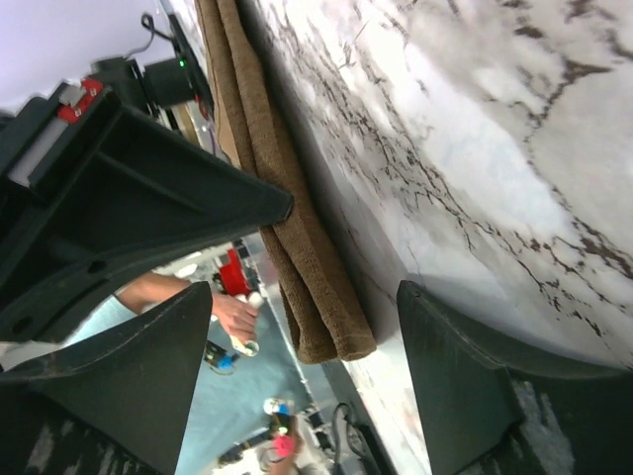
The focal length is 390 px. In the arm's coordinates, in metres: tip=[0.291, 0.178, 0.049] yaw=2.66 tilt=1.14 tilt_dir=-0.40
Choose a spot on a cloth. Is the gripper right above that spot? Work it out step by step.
Cloth: pixel (328, 326)
Going straight down, the gripper lands at: (387, 255)
Offset right in the image ≈ 0.011 m (measured parallel to the ground, though from here the point appears left of the landing spot)
Offset up in the image ≈ -0.015 m
Image right, in the arm's axes = (cos(yaw), sin(yaw)) = (cos(2.66), sin(2.66)) = (-0.886, 0.463)
Image up, in the arm's axes = (-sin(yaw), cos(yaw)) = (-0.463, -0.886)
Move = offset right * image right + offset up * image up = 0.011 * (-0.886, 0.463) + (-0.015) * (-0.463, -0.886) = (-0.003, 0.018) m
Target = tip + move = (0.291, 0.178) + (-0.003, 0.018) = (0.288, 0.196) m
Distance to move = sqrt((-0.003)^2 + 0.018^2) = 0.018 m
Lined up (within 0.02 m)? 0.018 < 0.02, so yes
